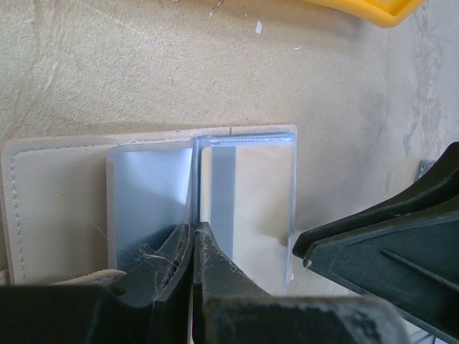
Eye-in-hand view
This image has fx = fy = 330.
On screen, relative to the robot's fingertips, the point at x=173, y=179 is higher.
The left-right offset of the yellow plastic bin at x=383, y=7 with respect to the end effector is 0.108m to the right.
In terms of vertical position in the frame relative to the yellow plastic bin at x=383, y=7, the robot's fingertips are further down.
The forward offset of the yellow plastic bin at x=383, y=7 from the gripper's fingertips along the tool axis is 0.117m.
